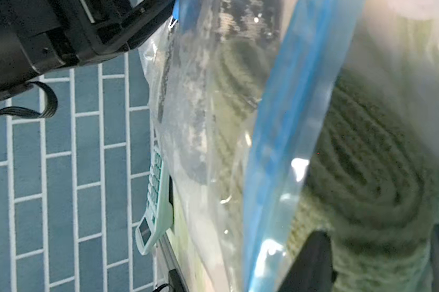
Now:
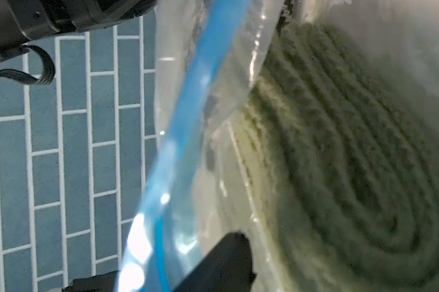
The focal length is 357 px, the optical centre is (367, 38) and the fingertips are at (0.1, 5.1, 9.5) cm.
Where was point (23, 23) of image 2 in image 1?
[33, 58]
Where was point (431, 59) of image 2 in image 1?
[384, 64]
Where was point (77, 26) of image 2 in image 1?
[80, 59]
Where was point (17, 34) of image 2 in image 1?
[26, 69]
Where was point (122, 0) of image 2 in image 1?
[121, 33]
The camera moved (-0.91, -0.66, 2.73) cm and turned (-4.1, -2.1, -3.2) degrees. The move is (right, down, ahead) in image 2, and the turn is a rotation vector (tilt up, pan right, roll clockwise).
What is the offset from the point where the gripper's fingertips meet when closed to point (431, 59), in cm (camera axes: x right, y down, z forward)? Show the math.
Same point in image 1: (384, 64)
Lens distortion: small
Without the rotation = (384, 64) rotated by (4.1, 2.1, 3.2) degrees = (396, 40)
Shift in x = 396 − 431 = -35 px
Pixels from centre = 396 − 367 = 29 px
Depth = (focal length × move right − pixels from centre × move ahead) / shift = (357 × (-0.91) − 29 × 2.73) / (-35) = (-324.87 − 79.17) / (-35) = -404.04 / (-35) = 11.5 cm
Right of the camera = (x − centre x) × depth / focal length = (431 − 367) × 11.5 / 357 = 2.1 cm
Down from the camera = (y − centre y) × depth / focal length = (59 − 38) × 11.5 / 357 = 0.7 cm
Offset = (right, down, depth) − fingertips = (2.1, 0.7, 11.5) − (0.1, 5.1, 9.5) = (2.0, -4.4, 2.0) cm
Would the fingertips close on that exact spot? no
